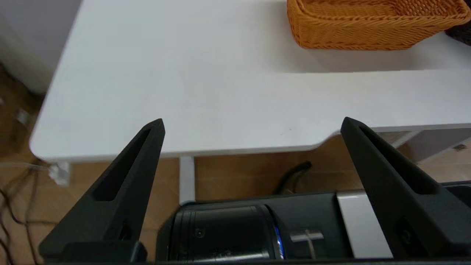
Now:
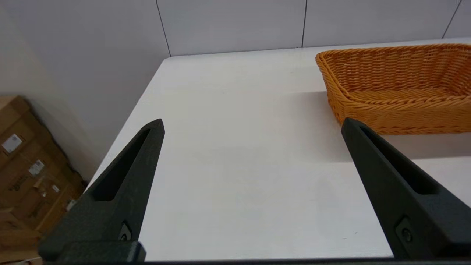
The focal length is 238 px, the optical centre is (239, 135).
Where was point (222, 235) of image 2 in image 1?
[187, 133]
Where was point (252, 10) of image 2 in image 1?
out of view
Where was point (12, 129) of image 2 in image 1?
out of view
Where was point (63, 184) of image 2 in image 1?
[7, 94]
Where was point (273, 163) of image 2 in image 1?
[231, 72]
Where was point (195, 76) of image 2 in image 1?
out of view
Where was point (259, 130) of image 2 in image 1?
[218, 40]
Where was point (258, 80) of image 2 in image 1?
out of view
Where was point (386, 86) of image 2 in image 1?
[343, 0]
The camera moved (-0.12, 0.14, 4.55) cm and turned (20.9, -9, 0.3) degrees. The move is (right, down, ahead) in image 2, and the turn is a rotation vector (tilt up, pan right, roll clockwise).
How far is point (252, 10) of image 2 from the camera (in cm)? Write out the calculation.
Same point in image 1: out of view, so can't triangulate
Estimated depth ≈ 63.7 cm
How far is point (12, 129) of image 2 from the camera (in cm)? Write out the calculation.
Same point in image 1: out of view, so can't triangulate
Estimated depth ≈ 90.3 cm
